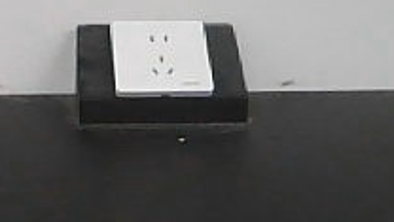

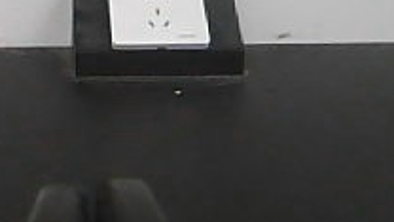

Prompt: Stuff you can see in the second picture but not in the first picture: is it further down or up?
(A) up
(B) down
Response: B

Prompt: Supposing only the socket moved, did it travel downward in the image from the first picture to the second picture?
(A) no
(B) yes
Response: A

